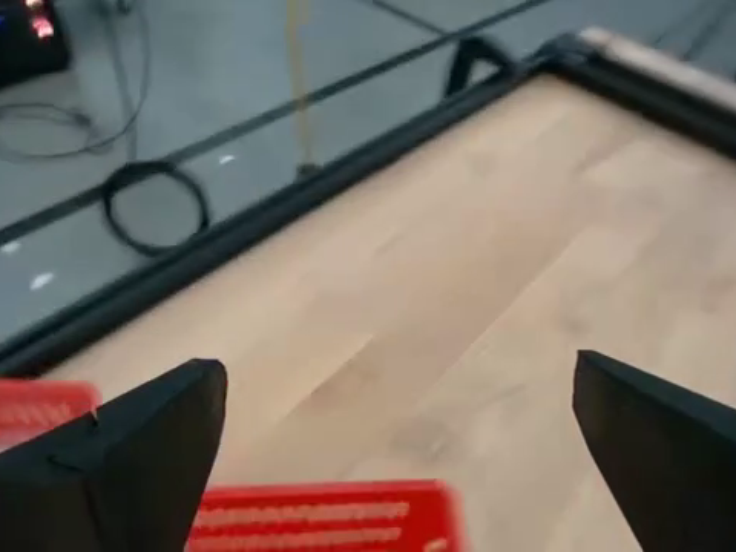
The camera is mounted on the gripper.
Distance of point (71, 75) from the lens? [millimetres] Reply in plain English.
Depth: 2025 mm.
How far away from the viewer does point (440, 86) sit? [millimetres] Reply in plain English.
Maybe 2256 mm.
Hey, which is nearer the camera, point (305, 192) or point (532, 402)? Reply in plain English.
Point (532, 402) is closer.
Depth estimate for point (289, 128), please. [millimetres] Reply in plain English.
About 1933 mm from the camera.
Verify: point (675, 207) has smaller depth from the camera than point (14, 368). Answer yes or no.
No.
